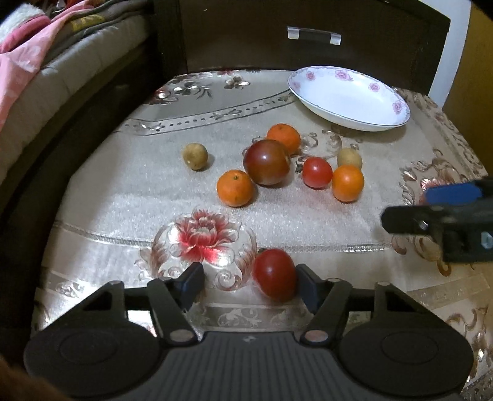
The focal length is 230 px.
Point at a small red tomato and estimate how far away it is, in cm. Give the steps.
Location: (316, 172)
Edge pixels: (314, 189), (320, 157)
Apparent span = sqrt((320 - 314)^2 + (189 - 157)^2) = 33 px
Actual span ≈ 3.0 cm
Depth = focal length * actual span / apparent span = 230 * 3.0 / 33 = 20.9 cm
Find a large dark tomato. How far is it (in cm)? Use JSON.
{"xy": [266, 162], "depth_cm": 18.7}
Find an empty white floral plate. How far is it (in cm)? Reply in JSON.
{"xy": [348, 97], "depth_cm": 29.7}
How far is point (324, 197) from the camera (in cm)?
20.3
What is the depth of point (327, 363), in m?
0.046
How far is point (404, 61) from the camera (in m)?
0.283
